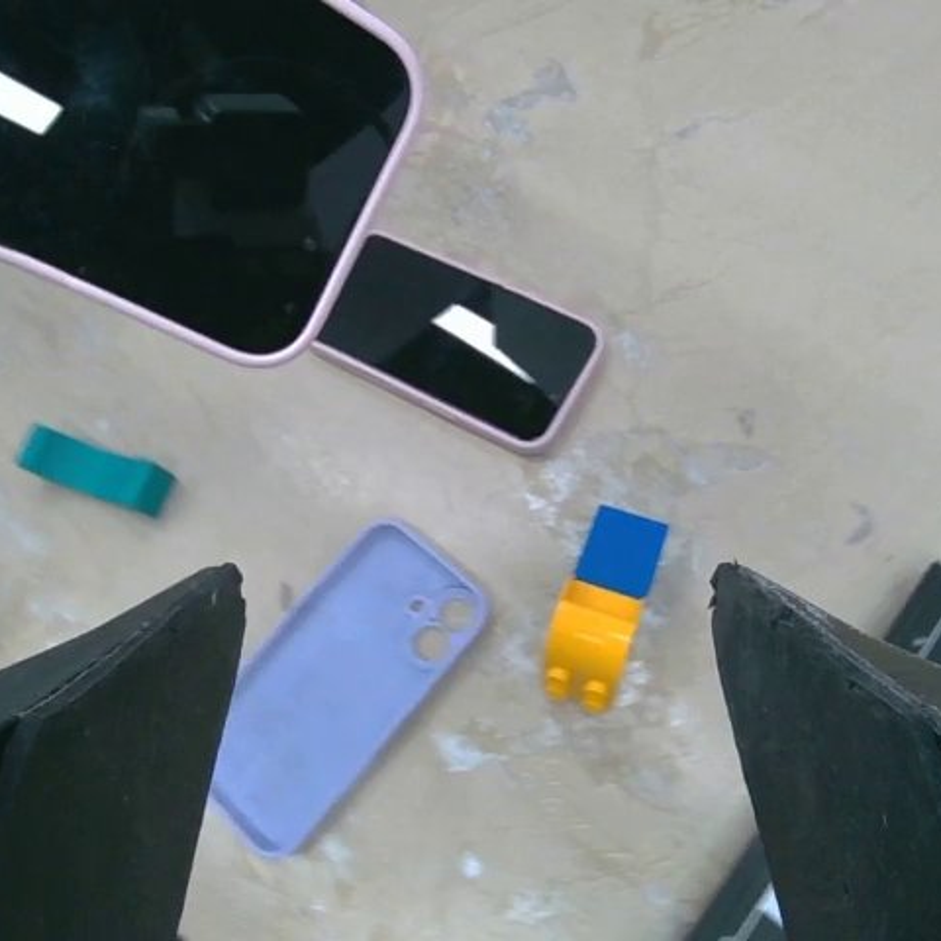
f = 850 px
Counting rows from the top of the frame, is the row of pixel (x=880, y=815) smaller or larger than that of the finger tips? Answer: larger
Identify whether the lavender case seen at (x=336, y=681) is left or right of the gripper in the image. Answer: left
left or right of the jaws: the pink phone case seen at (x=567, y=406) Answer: right
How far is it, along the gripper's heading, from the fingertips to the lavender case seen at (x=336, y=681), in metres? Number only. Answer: 0.122
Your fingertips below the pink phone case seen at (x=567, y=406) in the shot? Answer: yes
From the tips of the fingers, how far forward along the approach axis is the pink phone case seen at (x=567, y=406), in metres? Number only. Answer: 0.226
